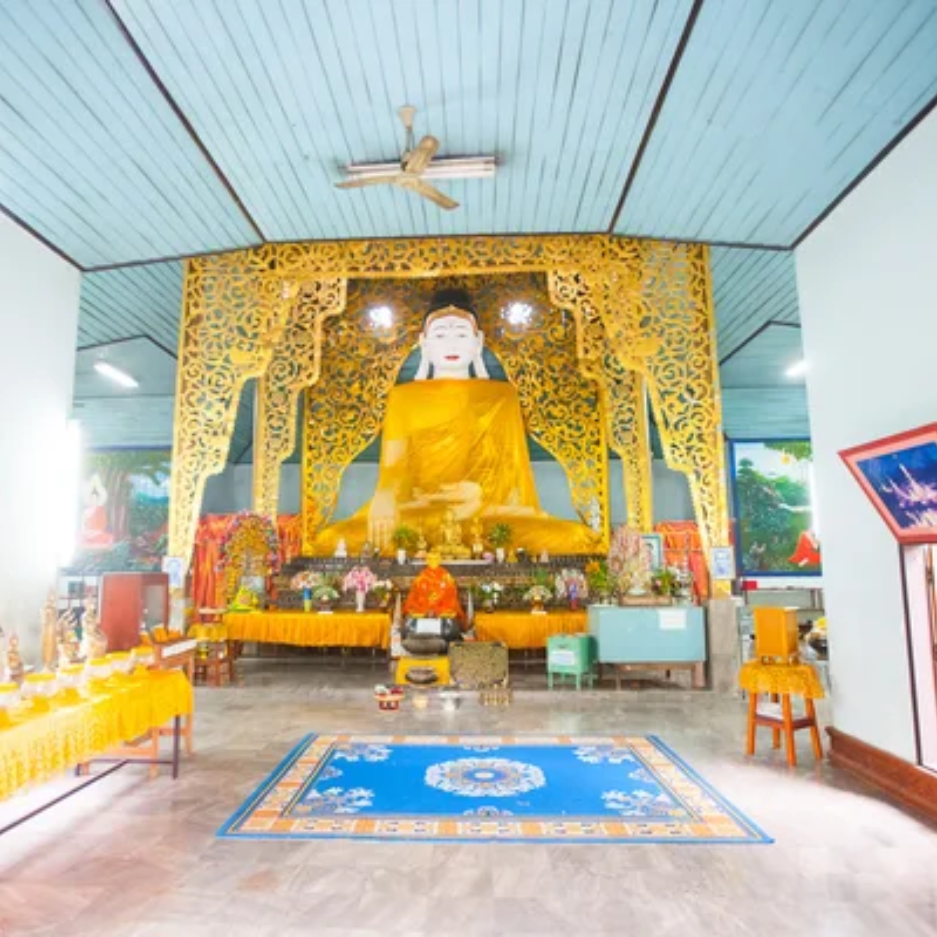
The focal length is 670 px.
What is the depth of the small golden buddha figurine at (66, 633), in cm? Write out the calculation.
Edge pixels: (67, 609), (67, 665)
Real size ≈ 36.7 cm
Apparent size = 665 - 609 = 56 px
Depth = focal length · real size / apparent size = 670 · 36.7 / 56 = 439.1 cm
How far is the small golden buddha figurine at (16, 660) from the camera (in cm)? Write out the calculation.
Edge pixels: (14, 634), (15, 681)
Real size ≈ 26.5 cm
Apparent size = √((15 - 14)² + (681 - 634)²) = 47 px
Depth = focal length · real size / apparent size = 670 · 26.5 / 47 = 377.8 cm
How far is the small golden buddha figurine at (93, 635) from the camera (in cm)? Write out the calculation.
Edge pixels: (90, 603), (89, 660)
Real size ≈ 36.3 cm
Apparent size = √((90 - 89)² + (660 - 603)²) = 57 px
Depth = focal length · real size / apparent size = 670 · 36.3 / 57 = 426.7 cm
